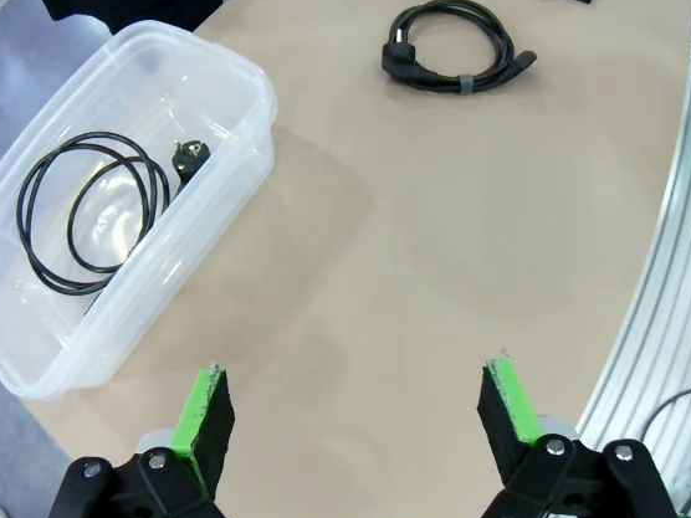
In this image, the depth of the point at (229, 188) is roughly 37.4 cm.
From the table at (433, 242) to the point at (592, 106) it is 26.4 cm.
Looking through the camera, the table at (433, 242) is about 40.7 cm away.
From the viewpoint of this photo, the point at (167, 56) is 39.3 cm away.
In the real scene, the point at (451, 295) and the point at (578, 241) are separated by 14.2 cm, point to point.
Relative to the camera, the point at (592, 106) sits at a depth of 44.6 cm.
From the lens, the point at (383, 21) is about 49.7 cm away.
